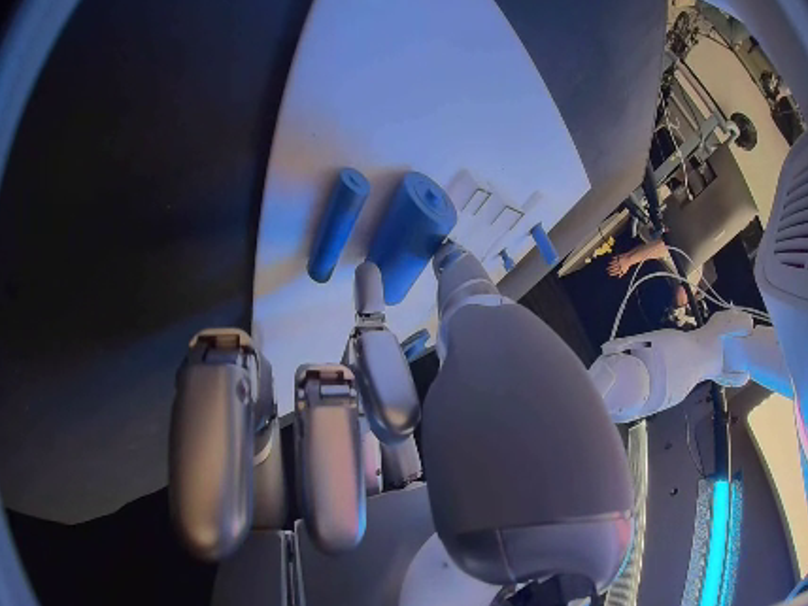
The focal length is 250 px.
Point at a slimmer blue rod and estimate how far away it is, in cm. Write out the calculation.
Position in the image: (338, 225)
Edges: (311, 276), (358, 172)
Apparent size = sqrt((358 - 311)^2 + (276 - 172)^2) = 114 px
True size ≈ 4.8 cm
Distance from the camera = focal length * true size / apparent size = 250 * 4.8 / 114 = 10.5 cm
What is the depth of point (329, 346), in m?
0.225
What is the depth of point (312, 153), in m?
0.082
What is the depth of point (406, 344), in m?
0.358
